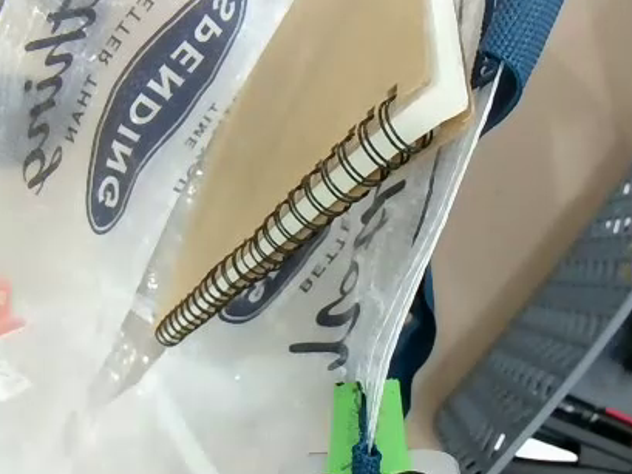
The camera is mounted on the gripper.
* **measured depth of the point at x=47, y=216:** 0.342 metres.
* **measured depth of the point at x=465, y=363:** 0.353 metres.
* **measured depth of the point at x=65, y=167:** 0.343 metres.
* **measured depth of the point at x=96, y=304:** 0.342 metres.
